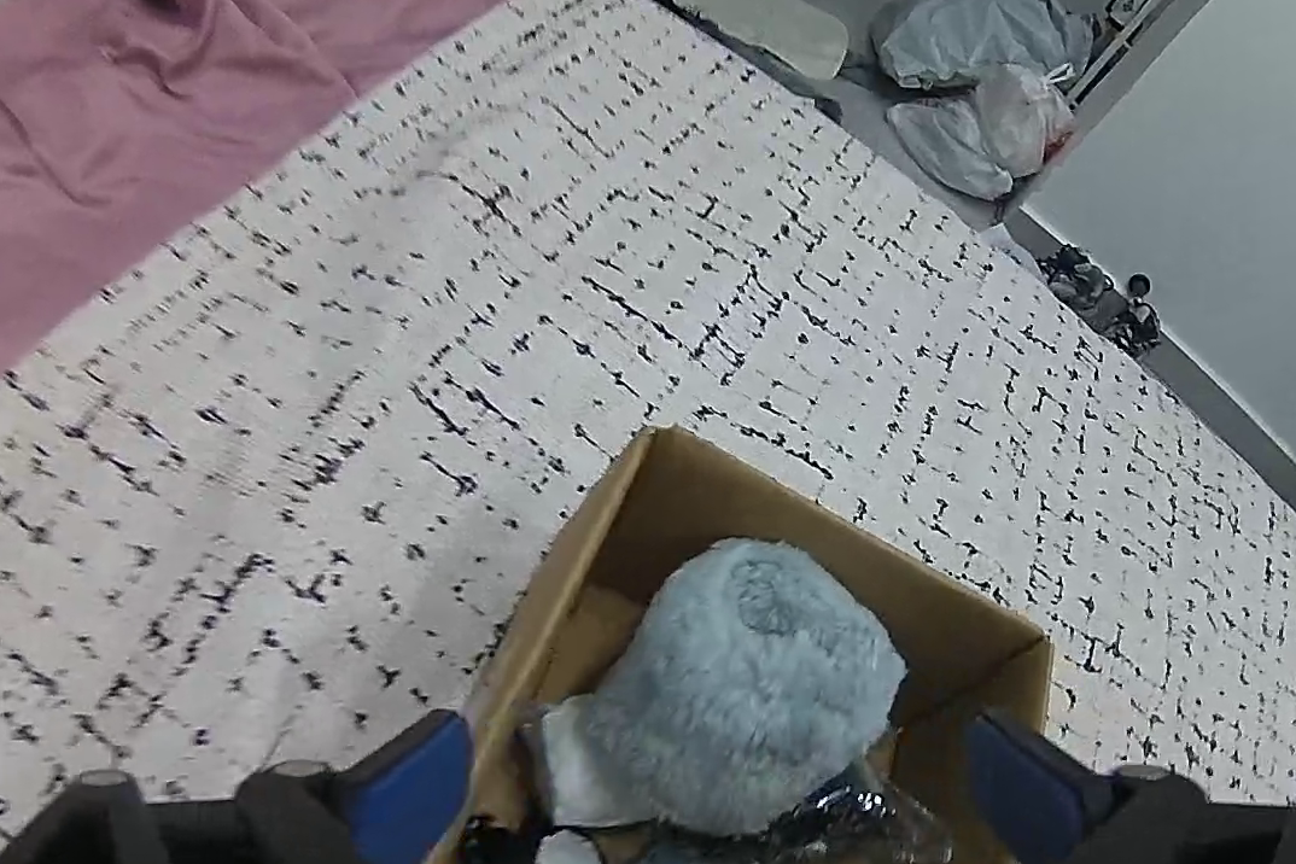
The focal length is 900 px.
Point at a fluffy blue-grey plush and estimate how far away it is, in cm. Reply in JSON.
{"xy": [752, 681], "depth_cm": 23.0}
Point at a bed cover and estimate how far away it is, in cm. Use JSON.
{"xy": [256, 512], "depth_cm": 27.7}
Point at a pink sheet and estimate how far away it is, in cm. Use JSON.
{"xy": [216, 65], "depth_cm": 38.8}
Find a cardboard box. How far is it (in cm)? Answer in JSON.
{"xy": [672, 495], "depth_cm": 28.6}
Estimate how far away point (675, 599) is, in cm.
24.3
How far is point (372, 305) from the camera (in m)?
0.344
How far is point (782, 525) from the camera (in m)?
0.280
